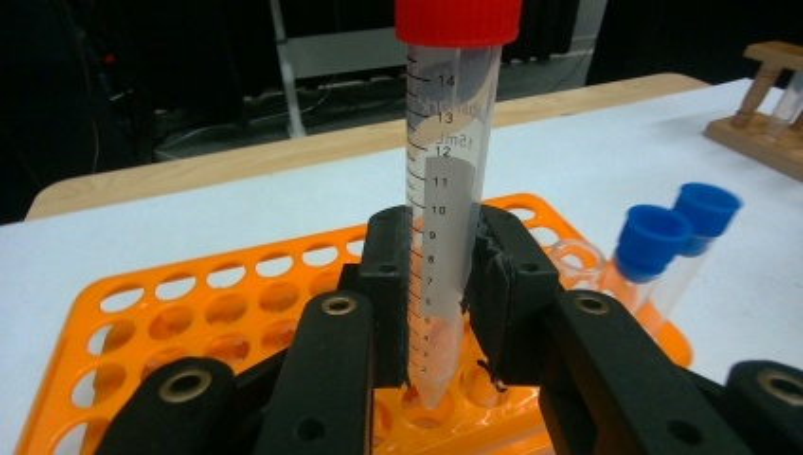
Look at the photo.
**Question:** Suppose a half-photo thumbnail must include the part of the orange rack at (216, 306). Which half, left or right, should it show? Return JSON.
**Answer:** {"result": "left"}

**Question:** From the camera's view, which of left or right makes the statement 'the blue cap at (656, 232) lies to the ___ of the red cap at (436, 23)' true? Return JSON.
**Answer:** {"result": "right"}

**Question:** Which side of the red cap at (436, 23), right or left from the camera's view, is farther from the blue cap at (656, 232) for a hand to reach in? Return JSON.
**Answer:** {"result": "left"}

